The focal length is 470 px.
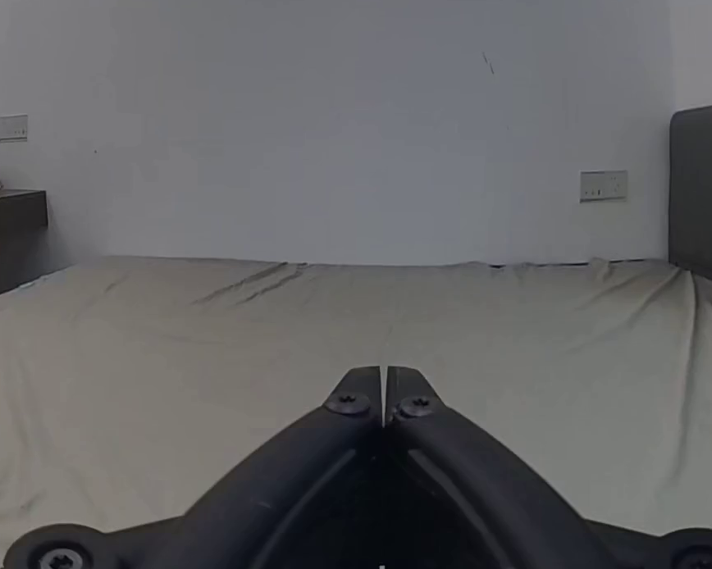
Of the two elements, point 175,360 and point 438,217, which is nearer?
point 175,360

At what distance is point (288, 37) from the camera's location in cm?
130.2

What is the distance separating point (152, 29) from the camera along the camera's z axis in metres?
1.320

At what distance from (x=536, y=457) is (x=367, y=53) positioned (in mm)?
1211

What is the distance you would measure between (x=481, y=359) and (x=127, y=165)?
130.7 cm

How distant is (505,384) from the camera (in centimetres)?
72.8

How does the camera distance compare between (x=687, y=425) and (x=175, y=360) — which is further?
(x=175, y=360)

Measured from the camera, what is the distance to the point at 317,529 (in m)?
0.079

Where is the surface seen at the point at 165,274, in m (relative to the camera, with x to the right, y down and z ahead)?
(-0.574, -0.011, 1.350)

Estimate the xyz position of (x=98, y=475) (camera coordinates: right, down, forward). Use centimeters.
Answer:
(-30.7, 24.9, 49.7)

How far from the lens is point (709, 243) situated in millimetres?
1098

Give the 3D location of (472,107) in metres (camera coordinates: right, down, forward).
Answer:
(0.360, -0.532, 1.322)

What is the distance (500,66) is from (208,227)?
3.534ft

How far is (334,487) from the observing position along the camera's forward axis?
0.274 feet

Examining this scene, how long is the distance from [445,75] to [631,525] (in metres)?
1.272

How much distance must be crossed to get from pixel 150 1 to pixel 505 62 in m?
1.224

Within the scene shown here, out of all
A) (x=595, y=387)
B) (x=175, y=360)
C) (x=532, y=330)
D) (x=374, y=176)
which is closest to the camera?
(x=595, y=387)

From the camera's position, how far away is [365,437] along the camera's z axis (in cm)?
9.2

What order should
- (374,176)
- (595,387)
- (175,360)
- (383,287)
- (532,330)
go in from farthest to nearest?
(374,176) → (383,287) → (532,330) → (175,360) → (595,387)

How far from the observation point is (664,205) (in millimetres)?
1347

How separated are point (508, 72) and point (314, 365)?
1.057 meters

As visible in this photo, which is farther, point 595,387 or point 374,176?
point 374,176

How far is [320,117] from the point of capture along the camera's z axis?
136.7cm
